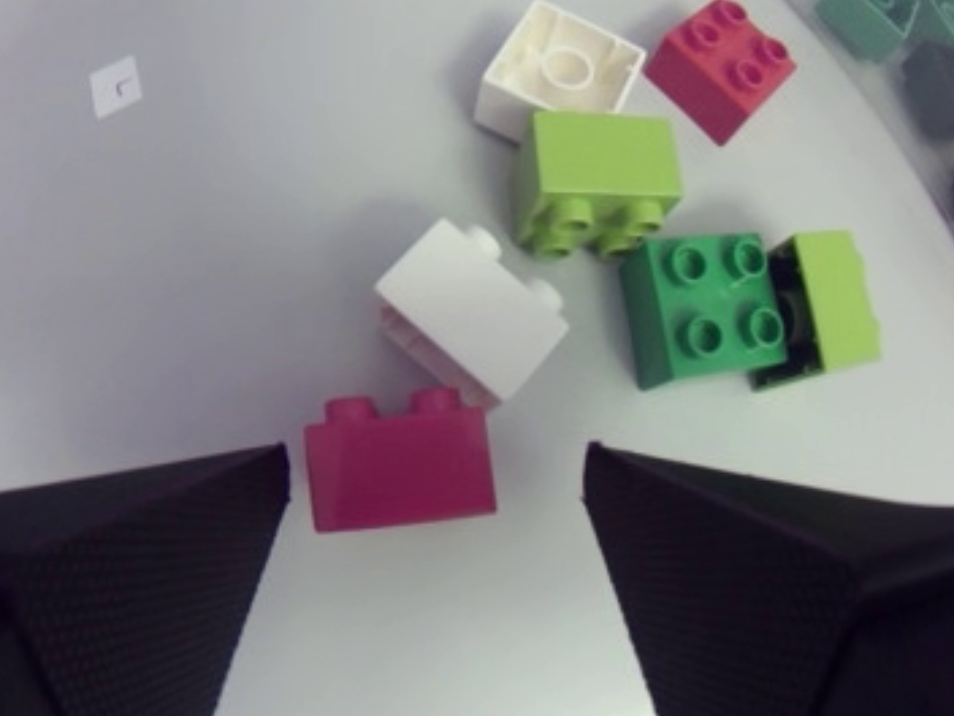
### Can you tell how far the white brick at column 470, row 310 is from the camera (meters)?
0.111 meters or so.

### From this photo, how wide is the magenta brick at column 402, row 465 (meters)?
I'd say 0.019 meters.

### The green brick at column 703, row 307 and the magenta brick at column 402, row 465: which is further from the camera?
The green brick is more distant.

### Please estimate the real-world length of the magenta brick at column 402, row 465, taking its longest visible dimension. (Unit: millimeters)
Somewhere around 31 millimeters.

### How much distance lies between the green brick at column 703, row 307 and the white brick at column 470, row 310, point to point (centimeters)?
Best guess: 5.4 centimeters.

